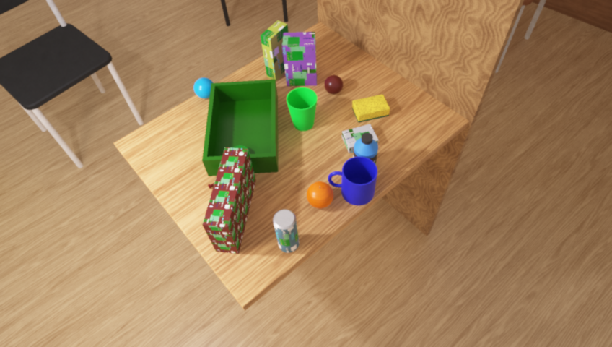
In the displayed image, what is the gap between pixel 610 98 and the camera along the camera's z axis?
233.6 cm

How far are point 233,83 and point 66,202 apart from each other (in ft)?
4.225

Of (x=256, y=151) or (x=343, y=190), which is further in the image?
(x=256, y=151)

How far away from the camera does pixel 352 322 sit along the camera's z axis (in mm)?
1730

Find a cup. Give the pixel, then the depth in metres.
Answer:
(302, 101), 1.311 metres

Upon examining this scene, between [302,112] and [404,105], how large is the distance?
34.5 centimetres

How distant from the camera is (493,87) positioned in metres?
2.423

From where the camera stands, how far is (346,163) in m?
1.130

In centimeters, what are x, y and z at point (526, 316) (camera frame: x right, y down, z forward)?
(86.6, 56.0, 171.1)

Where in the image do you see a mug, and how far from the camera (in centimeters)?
(357, 175), 120.0 centimeters

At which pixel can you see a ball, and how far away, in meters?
(203,87), 1.369 meters

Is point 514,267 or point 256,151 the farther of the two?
point 514,267

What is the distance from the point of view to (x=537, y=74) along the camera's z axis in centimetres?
246.8

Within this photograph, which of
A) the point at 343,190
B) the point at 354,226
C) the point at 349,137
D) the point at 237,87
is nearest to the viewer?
the point at 343,190

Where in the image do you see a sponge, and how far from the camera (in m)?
[370,108], 1.316 m

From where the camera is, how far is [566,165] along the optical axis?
210.4 centimetres

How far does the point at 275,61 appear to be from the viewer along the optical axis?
1390mm

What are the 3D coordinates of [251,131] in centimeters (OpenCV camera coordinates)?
(-16.6, -12.6, 132.6)

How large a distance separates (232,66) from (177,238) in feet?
3.772

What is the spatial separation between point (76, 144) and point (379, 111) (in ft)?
5.798

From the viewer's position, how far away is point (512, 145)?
2189mm
